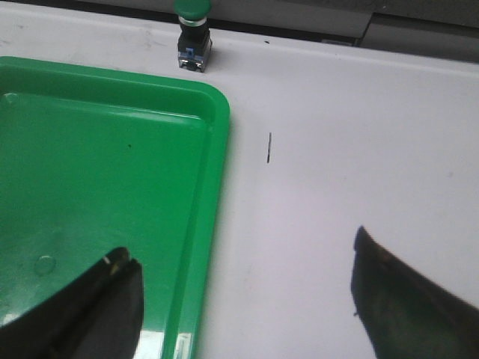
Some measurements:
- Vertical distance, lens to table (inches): 12.2
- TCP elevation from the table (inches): 7.7
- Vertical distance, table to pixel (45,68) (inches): 1.2
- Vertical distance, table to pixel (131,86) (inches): 1.0
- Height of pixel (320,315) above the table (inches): 0.0
